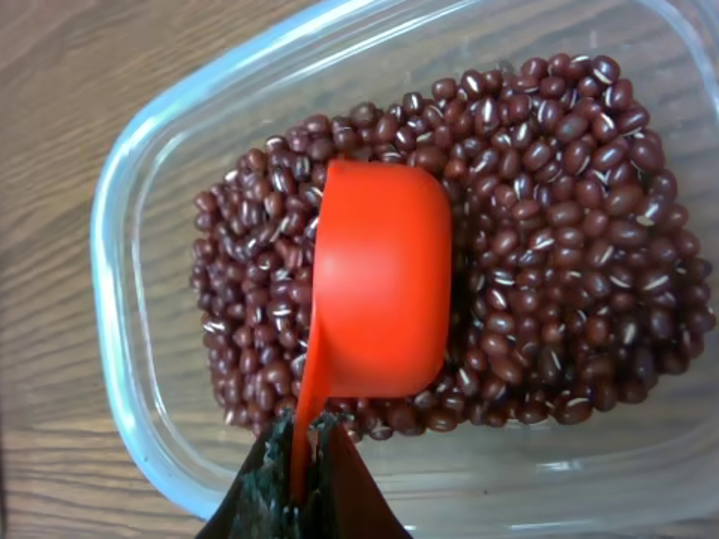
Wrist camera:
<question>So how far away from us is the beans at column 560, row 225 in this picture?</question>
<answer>About 0.120 m from the camera.</answer>
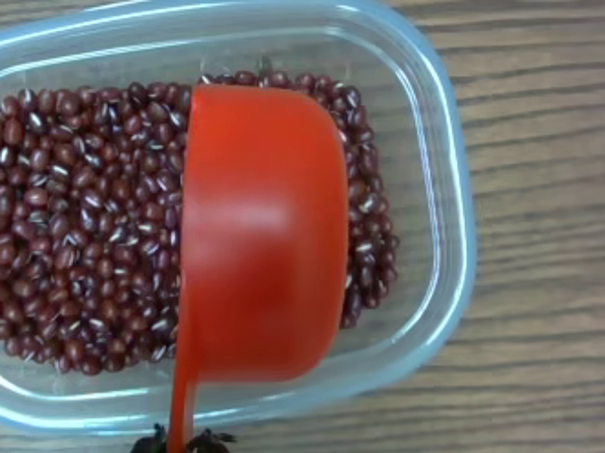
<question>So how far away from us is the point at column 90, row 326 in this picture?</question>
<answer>About 0.181 m from the camera.</answer>
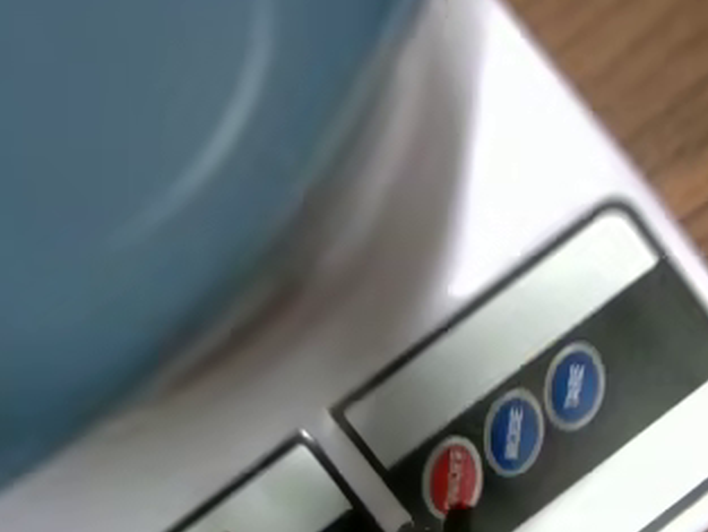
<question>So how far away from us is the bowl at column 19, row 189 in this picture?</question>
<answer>About 0.152 m from the camera.</answer>
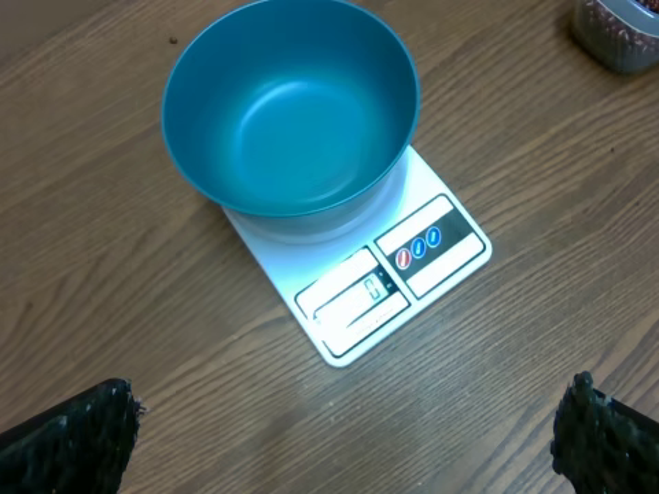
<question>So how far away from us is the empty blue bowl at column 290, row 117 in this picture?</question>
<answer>About 0.355 m from the camera.</answer>
